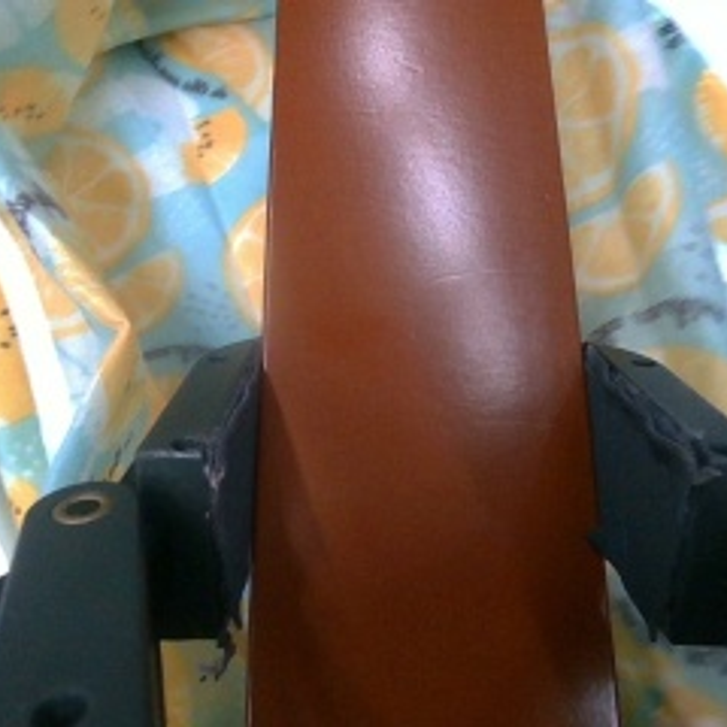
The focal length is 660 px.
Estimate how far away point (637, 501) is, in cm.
7.4
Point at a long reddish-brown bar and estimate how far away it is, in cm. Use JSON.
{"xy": [431, 604], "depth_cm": 7.7}
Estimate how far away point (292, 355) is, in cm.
8.8
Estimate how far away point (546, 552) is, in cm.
8.0
